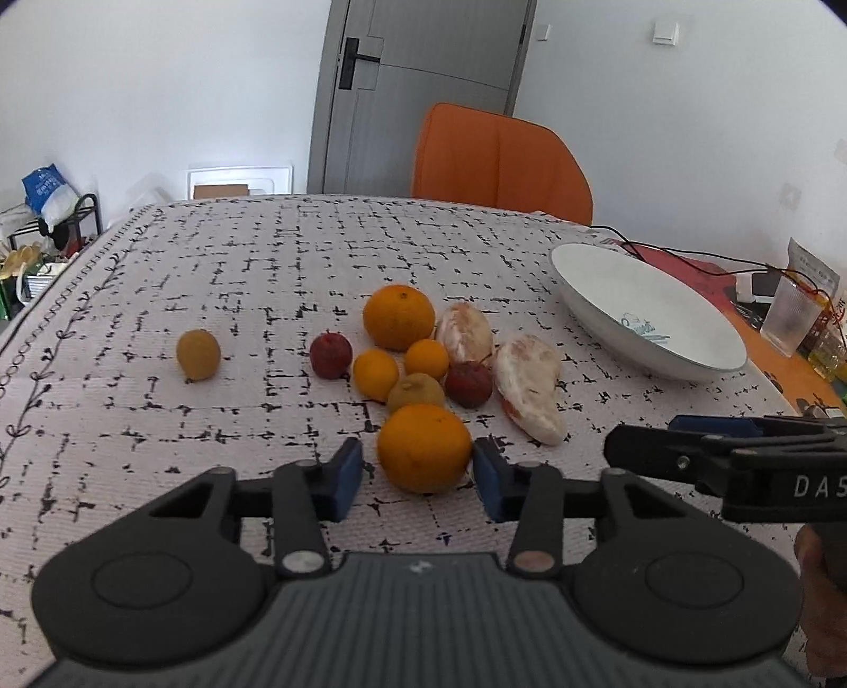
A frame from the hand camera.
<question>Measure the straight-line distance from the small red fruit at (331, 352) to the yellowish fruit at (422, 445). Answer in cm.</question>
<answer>roughly 8.3cm</answer>
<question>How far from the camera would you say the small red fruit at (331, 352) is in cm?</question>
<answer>About 20.1cm.</answer>
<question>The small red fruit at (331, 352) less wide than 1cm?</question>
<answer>no</answer>
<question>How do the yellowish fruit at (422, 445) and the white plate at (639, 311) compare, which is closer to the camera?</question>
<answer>Closer: the yellowish fruit</answer>
